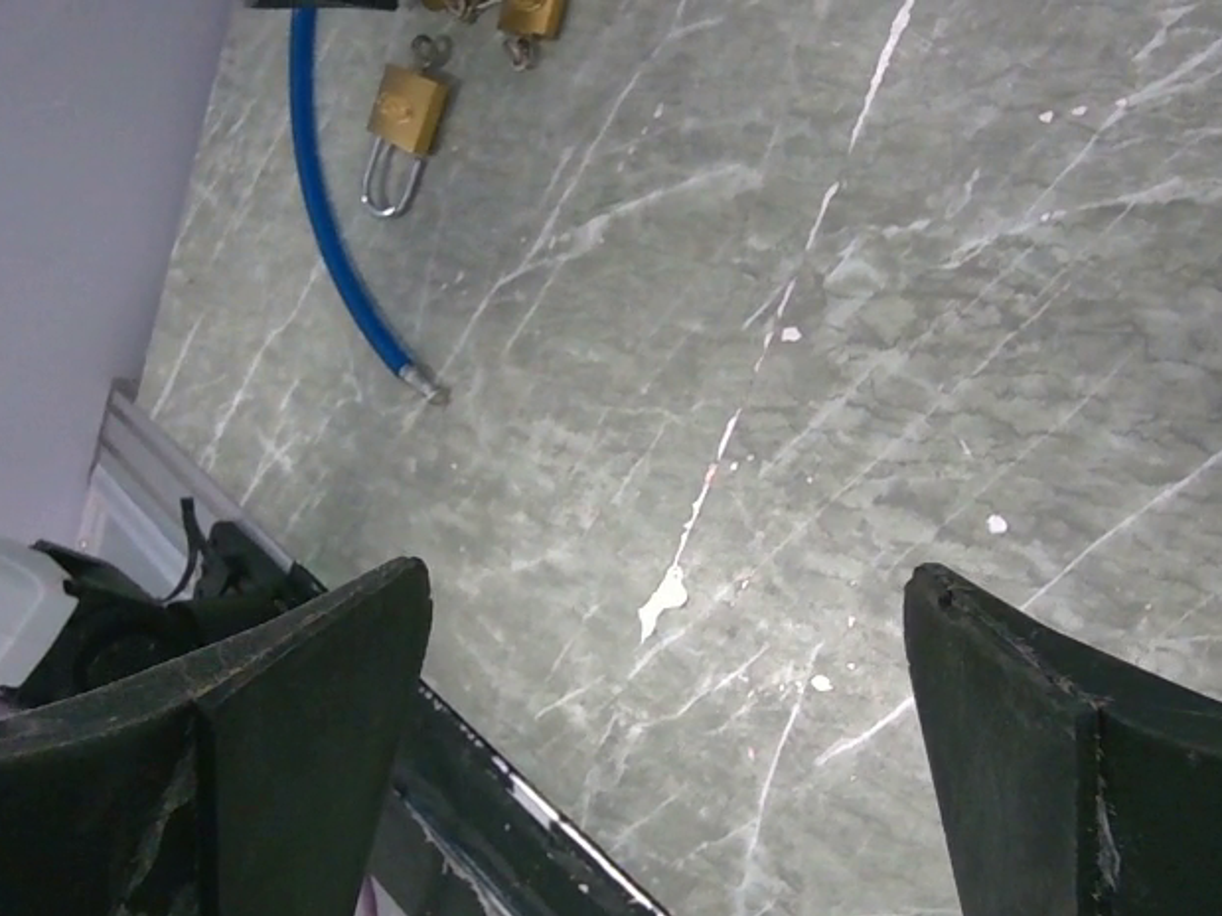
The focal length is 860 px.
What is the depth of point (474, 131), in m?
0.46
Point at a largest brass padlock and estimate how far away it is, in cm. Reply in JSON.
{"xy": [409, 107], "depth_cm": 46.6}
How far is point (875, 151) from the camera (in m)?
0.34
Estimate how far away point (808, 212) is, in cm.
35.1
